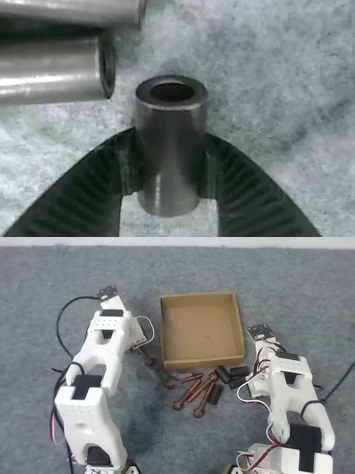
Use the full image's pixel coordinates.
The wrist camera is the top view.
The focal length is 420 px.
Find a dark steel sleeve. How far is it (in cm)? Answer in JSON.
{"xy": [172, 131], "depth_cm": 10.0}
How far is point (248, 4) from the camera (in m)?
0.107
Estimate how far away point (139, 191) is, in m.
0.115
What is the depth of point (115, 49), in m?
0.111
